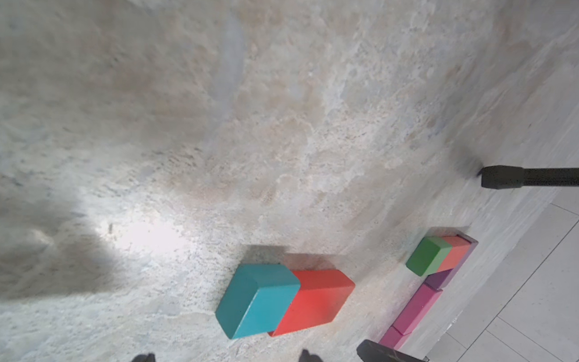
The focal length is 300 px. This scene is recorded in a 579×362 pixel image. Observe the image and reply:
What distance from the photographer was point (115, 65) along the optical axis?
6.3cm

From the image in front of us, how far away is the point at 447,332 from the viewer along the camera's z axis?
2.562 feet

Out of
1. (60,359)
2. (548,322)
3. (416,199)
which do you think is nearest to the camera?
(60,359)

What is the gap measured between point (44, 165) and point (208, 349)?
0.119 meters

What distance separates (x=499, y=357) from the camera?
0.731 metres

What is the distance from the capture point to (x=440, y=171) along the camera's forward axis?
22.9 cm

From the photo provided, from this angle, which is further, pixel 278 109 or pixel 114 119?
pixel 278 109

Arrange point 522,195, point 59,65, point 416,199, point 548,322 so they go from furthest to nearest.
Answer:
1. point 548,322
2. point 522,195
3. point 416,199
4. point 59,65

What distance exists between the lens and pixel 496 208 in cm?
39.9

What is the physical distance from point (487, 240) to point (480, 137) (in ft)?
0.927

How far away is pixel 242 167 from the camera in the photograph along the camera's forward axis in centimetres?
10.5

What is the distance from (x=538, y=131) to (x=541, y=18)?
0.527 feet

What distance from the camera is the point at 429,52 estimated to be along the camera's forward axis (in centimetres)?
14.9

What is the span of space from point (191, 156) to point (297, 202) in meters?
0.060

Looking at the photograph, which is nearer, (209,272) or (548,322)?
(209,272)

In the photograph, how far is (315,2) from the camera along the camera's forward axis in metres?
0.095

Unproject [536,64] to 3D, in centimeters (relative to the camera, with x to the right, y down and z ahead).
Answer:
(16.0, -7.2, 24.3)

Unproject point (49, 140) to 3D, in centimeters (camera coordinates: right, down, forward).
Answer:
(-5.5, -0.9, 6.0)

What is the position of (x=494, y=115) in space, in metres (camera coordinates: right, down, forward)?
(0.136, -0.041, 0.241)

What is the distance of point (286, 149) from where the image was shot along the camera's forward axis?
11.6 centimetres

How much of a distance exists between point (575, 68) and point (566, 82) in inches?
0.42

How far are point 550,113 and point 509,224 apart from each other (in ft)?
0.748

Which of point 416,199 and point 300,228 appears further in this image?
point 416,199
